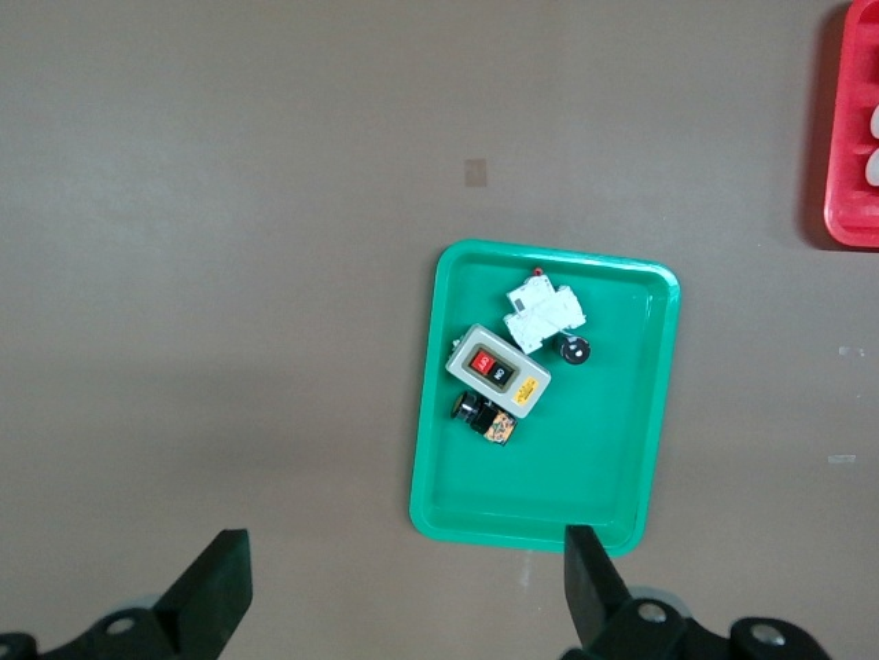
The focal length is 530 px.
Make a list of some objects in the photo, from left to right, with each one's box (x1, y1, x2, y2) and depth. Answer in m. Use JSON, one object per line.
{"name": "green plastic tray", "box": [409, 239, 680, 556], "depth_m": 0.606}
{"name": "white plastic part", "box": [504, 275, 586, 353], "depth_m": 0.557}
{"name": "black round knob", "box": [556, 334, 591, 364], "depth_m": 0.544}
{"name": "red plastic tray", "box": [824, 0, 879, 248], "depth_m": 0.585}

